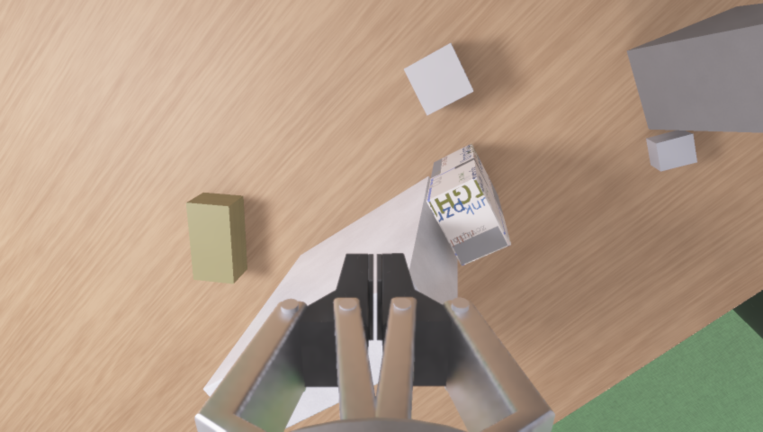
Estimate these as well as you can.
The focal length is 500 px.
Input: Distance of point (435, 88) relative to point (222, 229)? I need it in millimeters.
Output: 179
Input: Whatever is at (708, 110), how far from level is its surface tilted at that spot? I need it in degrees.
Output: 69
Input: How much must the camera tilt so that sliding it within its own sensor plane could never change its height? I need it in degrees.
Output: 21
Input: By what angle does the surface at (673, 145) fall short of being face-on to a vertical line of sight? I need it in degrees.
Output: 0
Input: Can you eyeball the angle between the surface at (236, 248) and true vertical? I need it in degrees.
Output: 1
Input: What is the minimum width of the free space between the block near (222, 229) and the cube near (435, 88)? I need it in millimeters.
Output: 153
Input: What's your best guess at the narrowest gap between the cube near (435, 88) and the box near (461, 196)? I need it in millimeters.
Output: 33
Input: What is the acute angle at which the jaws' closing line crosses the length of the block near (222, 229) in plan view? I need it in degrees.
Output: 88
